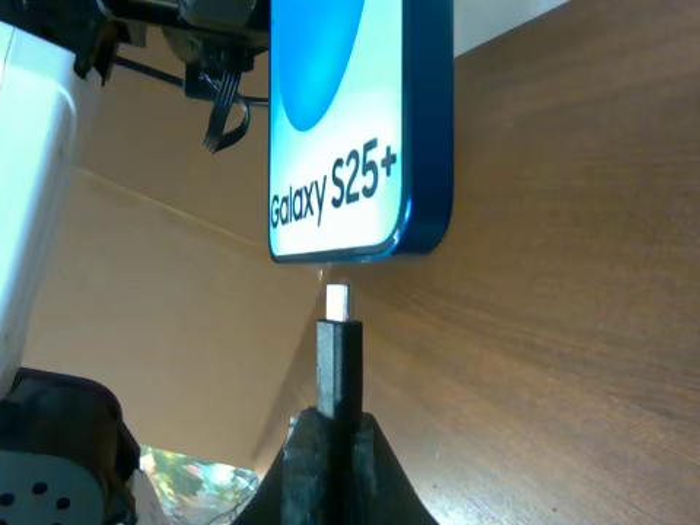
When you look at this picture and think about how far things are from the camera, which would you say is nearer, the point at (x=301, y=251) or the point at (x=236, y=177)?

the point at (x=301, y=251)

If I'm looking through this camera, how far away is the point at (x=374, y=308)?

71.2 cm

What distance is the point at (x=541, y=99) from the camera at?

55.3 cm

